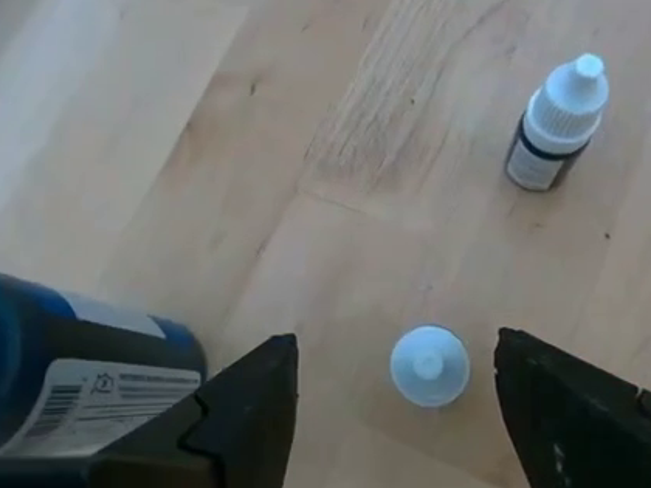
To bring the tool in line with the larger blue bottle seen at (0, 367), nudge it left.
